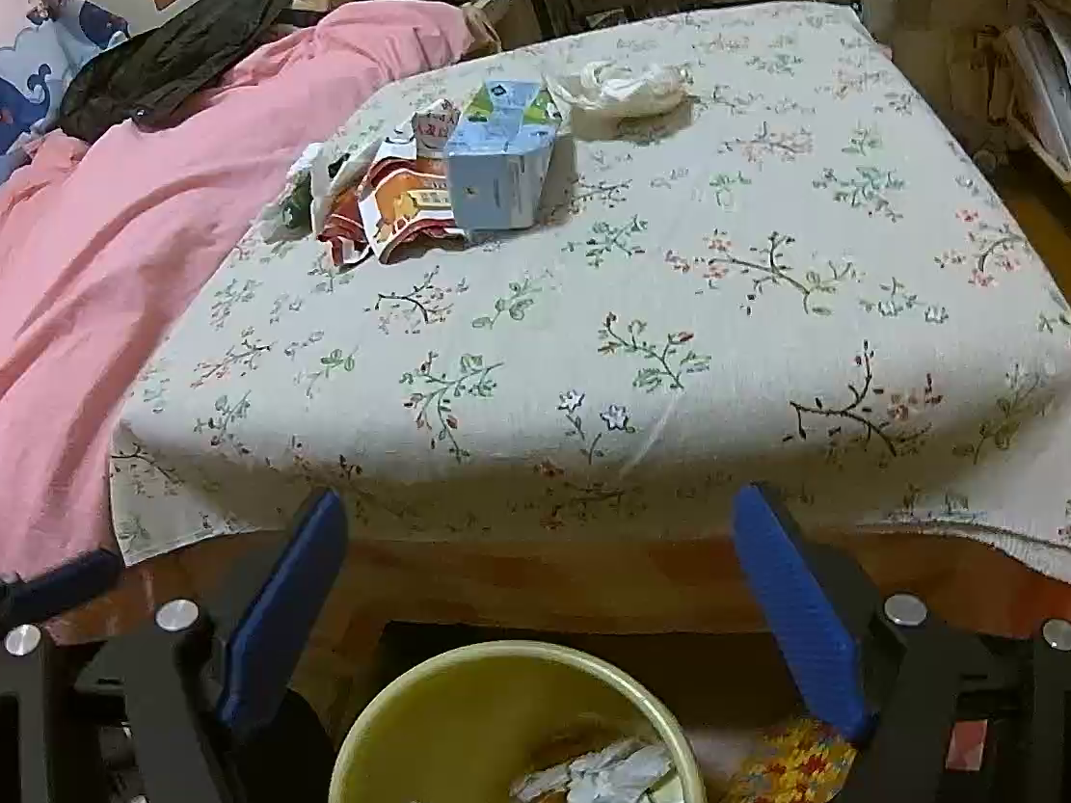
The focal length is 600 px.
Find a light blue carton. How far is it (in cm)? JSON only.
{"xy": [504, 196], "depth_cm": 29.8}
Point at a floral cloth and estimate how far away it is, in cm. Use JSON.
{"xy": [783, 282], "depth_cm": 22.2}
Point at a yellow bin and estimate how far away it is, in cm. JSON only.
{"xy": [430, 762], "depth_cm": 35.0}
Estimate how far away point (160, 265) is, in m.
0.387
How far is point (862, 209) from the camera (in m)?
0.239
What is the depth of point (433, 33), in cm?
76.7
